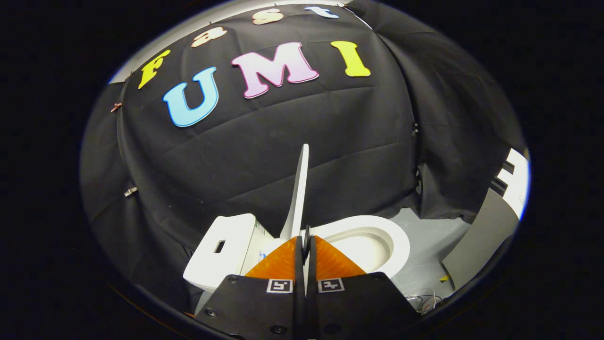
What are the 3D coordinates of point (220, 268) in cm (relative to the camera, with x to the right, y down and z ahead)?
(-22.1, 27.3, 28.1)

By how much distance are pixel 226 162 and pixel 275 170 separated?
24.5cm

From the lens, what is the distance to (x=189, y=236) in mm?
740

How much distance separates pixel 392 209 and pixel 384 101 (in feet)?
2.746

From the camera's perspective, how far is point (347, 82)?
2.064ft

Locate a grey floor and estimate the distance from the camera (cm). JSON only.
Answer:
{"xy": [427, 231], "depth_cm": 73.3}

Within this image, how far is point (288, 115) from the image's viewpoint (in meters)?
0.653

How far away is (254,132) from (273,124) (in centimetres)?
9.7

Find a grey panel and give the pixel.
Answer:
(476, 241)

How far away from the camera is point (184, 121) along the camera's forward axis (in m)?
0.531

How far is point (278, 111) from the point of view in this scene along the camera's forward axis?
0.636 metres

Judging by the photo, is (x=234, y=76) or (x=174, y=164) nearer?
(x=234, y=76)

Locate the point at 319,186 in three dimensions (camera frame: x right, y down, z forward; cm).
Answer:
(7.2, 6.3, 80.6)

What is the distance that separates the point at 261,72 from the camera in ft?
1.776

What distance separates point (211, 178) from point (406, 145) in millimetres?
1143

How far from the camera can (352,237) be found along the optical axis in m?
0.563

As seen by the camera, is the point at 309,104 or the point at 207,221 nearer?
the point at 309,104

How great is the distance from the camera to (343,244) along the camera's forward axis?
55.8 cm

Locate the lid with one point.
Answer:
(298,189)
